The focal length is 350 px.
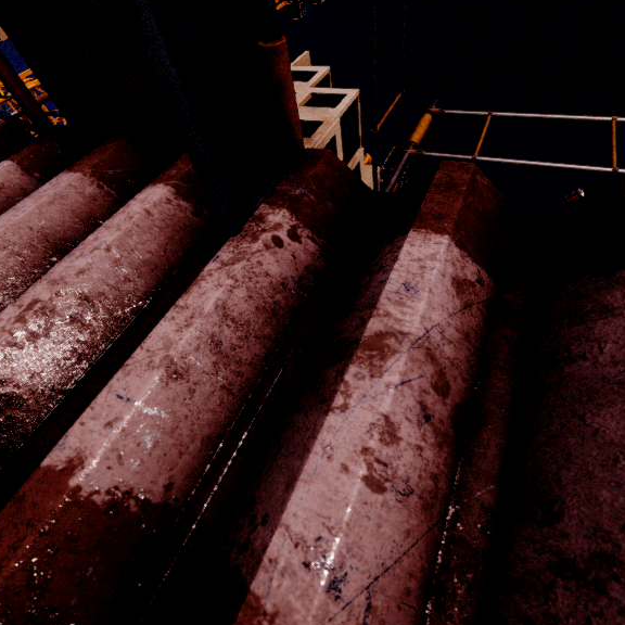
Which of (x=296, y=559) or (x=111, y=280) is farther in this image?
(x=111, y=280)

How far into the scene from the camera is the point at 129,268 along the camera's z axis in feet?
3.77

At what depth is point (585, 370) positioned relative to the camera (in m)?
0.70

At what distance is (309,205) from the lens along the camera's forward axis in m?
1.16

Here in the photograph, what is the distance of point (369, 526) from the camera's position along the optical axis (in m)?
0.57

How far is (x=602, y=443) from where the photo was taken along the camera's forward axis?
0.60 meters

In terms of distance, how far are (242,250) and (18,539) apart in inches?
30.5

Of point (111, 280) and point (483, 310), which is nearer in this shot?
point (483, 310)

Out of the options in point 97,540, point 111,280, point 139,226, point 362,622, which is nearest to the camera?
point 362,622

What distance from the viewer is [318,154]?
128 cm

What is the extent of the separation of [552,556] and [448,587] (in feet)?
0.59

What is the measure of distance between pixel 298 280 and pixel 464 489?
0.68 metres

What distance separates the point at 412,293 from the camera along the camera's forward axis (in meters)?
0.82

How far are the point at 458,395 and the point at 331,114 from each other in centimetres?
2569

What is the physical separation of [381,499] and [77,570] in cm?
57

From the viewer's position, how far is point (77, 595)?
624mm

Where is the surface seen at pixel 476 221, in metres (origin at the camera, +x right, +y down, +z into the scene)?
(0.48, -0.26, 1.01)

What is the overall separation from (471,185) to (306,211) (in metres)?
0.51

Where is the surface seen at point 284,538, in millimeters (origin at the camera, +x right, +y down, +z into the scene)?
(-44, 366, 556)

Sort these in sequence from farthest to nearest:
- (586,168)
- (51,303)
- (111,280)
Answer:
(586,168), (111,280), (51,303)

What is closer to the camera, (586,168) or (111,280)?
(111,280)

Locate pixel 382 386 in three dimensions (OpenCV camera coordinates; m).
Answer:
(0.14, 0.15, 0.69)

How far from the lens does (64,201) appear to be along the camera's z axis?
1423 millimetres
